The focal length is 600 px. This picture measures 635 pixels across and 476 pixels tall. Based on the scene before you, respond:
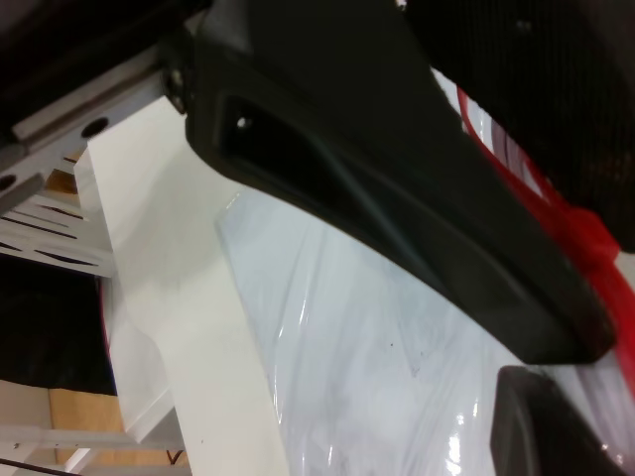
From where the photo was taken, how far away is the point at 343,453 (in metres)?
0.29

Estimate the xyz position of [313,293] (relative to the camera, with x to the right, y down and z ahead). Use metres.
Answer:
(0.000, 0.027, 0.331)

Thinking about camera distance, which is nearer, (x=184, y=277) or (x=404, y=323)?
(x=404, y=323)

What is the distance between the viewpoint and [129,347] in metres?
0.98

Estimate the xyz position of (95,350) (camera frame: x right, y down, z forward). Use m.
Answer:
(-0.388, 0.193, 1.090)

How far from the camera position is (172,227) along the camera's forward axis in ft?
1.49

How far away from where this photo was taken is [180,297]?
42.3 cm

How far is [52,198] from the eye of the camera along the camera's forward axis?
4.023ft

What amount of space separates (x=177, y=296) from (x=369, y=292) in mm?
176

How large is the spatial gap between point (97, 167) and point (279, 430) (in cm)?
35.8

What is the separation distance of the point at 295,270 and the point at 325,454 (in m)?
0.10

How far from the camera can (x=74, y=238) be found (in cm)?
112.4

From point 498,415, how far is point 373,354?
0.595 feet

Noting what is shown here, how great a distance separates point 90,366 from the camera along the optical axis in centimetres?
108.7

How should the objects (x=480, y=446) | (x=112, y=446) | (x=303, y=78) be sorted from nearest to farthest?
(x=303, y=78) → (x=480, y=446) → (x=112, y=446)

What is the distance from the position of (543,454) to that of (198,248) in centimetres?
35.2

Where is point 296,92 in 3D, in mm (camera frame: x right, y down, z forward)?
(-2, -21, 86)

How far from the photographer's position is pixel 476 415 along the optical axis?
0.809 feet

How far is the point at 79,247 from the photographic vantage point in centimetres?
109.8

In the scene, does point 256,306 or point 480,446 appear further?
point 256,306

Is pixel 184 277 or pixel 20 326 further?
pixel 20 326

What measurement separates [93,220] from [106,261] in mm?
160

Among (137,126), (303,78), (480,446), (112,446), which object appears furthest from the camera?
(112,446)
